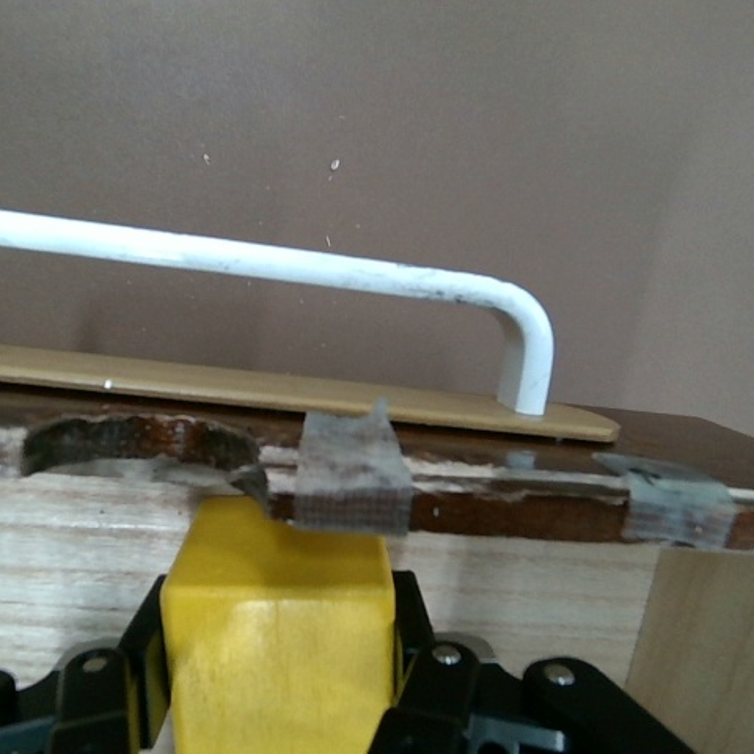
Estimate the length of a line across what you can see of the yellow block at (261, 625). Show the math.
Actual size ≈ 4.9 cm
Opposite edges: (165, 625), (393, 625)
Size in pixels = 393 - 165 = 228 px
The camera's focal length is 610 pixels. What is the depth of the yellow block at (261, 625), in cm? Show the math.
Distance = focal length × actual size / size in pixels = 610 × 4.9 / 228 = 13.1 cm
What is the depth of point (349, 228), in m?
0.274
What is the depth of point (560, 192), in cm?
27.9
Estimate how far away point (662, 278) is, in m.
0.296
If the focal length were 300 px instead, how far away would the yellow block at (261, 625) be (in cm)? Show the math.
Distance = focal length × actual size / size in pixels = 300 × 4.9 / 228 = 6.4 cm
